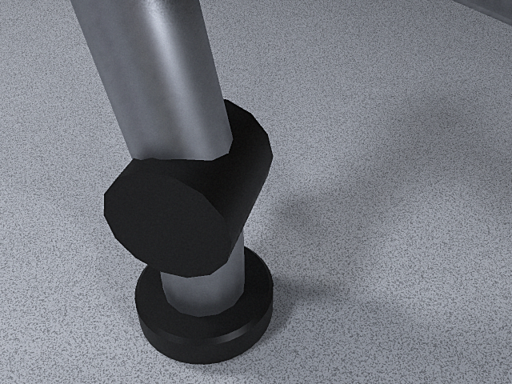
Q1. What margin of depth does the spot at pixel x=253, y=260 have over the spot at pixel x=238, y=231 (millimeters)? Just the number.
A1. 132

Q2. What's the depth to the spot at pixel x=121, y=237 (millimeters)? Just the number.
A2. 367

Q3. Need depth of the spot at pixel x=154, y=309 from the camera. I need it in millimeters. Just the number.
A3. 436

